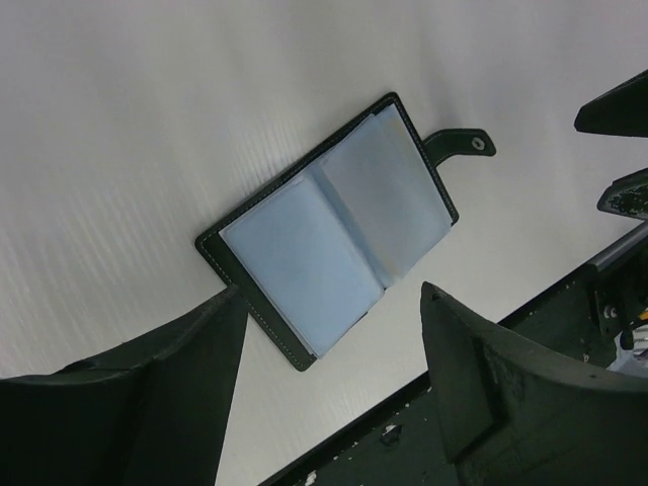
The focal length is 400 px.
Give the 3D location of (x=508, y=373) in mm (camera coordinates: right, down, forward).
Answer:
(33, 24, 72)

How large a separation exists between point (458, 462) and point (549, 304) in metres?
0.30

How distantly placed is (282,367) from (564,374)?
7.53 inches

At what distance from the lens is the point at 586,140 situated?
1.195 feet

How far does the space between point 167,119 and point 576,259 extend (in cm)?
37.1

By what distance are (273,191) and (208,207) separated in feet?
0.12

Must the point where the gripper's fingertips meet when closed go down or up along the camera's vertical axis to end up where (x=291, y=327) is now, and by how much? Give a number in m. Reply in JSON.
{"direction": "down", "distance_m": 0.030}

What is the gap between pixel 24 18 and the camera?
0.17m

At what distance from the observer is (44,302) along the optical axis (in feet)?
0.59

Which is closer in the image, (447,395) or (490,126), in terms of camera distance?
(447,395)

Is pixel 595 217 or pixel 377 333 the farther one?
pixel 595 217

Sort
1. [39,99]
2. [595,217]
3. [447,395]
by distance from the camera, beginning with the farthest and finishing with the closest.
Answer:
[595,217]
[39,99]
[447,395]

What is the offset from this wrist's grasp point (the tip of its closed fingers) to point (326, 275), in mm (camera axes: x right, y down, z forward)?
(-3, 0, 90)

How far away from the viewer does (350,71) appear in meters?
0.24

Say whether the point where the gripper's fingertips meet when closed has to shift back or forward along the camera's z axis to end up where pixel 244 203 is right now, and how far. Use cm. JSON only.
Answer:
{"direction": "forward", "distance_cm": 6.7}

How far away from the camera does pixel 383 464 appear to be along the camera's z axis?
0.915ft

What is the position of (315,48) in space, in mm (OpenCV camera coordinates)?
(-8, -114, 230)

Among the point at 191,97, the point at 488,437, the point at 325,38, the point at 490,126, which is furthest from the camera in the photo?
the point at 490,126

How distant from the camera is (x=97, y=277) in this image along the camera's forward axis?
18.8cm

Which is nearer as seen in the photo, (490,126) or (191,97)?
(191,97)

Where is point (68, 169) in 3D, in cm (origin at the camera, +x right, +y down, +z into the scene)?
(-11.9, -3.4, 17.8)

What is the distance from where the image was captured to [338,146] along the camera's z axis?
0.23m

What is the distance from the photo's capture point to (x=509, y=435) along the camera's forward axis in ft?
0.24

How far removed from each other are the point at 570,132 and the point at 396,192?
20.9 centimetres

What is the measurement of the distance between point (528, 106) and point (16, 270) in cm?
35.7

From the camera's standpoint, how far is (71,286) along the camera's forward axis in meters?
0.18

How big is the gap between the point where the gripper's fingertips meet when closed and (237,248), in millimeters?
84
